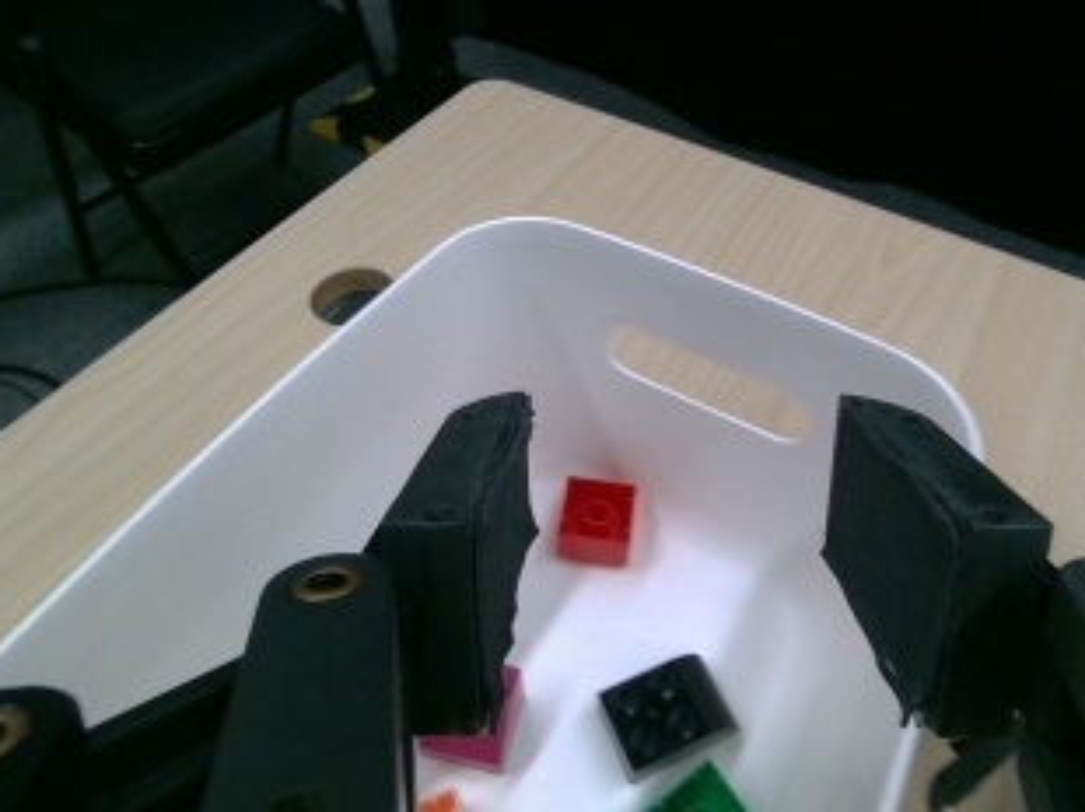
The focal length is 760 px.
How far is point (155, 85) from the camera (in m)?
0.960
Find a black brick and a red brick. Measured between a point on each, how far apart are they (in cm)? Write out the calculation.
Black brick: at (666, 715), depth ≈ 28.3 cm
Red brick: at (596, 519), depth ≈ 33.4 cm
Difference in the image plane ≈ 7.2 cm
Depth difference = 33.4 - 28.3 = 5.1 cm
Distance = sqrt(difference in the image plane^2 + depth difference^2) = sqrt(7.2^2 + 5.1^2) = 8.8 cm
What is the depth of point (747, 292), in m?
0.242
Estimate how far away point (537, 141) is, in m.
0.547
